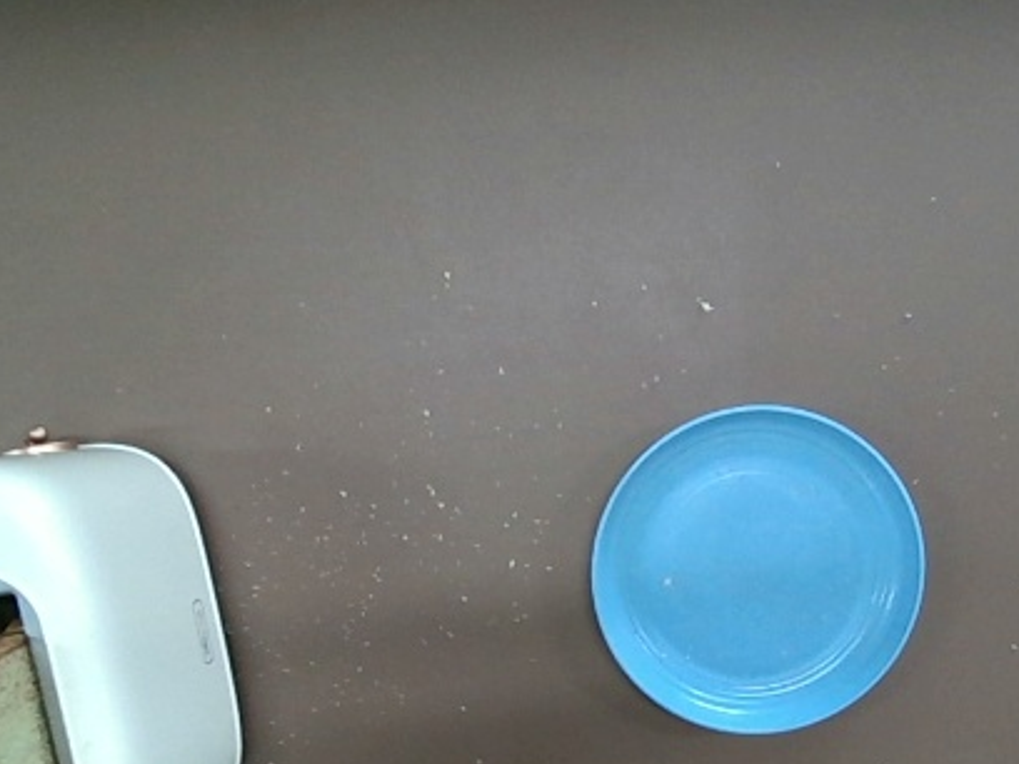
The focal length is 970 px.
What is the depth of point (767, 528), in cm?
58.9
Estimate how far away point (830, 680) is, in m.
0.594
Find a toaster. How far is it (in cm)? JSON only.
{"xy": [58, 538], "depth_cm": 43.4}
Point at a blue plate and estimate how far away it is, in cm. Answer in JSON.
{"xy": [758, 545], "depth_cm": 59.0}
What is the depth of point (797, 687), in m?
0.596
